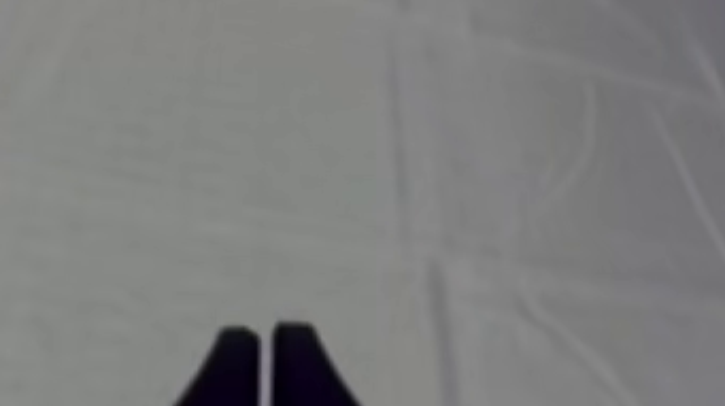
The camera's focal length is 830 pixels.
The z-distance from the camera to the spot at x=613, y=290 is 37.9 centimeters.
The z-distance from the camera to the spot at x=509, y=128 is 43.7 centimeters.
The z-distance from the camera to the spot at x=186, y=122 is 37.3 centimeters.
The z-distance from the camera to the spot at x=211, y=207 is 34.4 centimeters.
